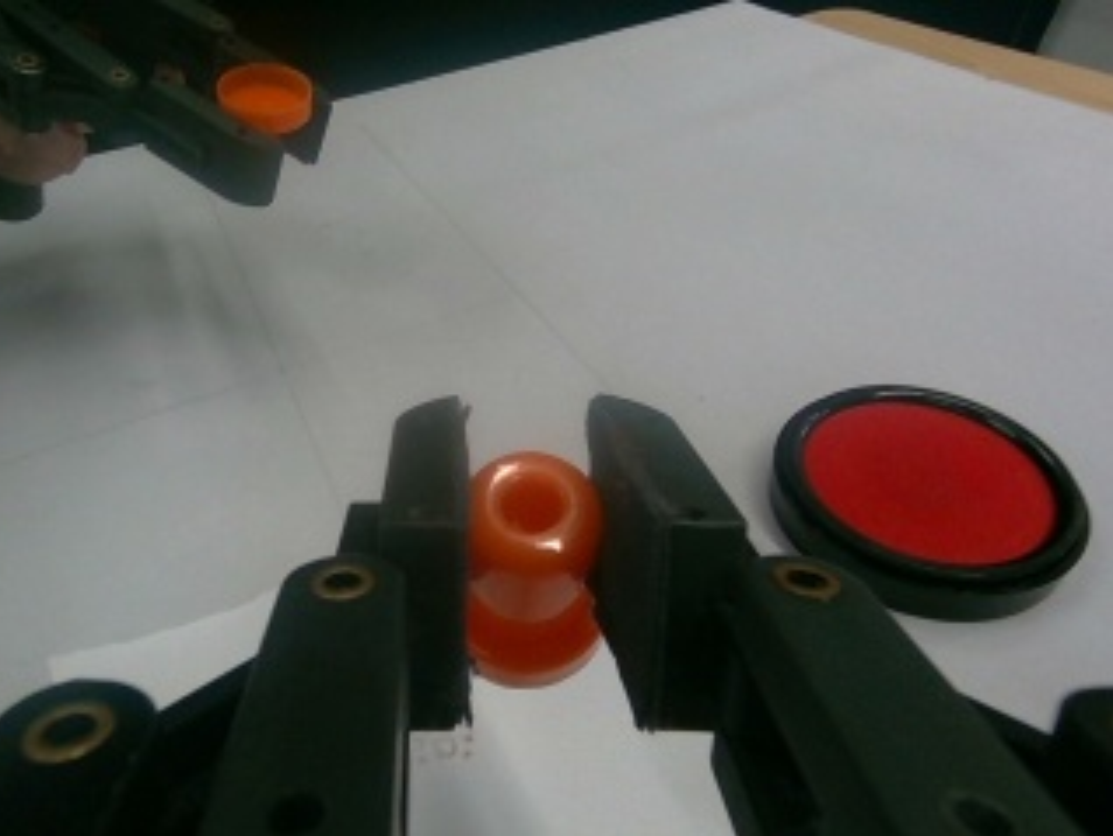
how wide the cap is? (Unit: inches) Just the number.
1.1

Where along the depth axis is the cap, counting from the camera? (Unit: inches) Just the number.
8.6

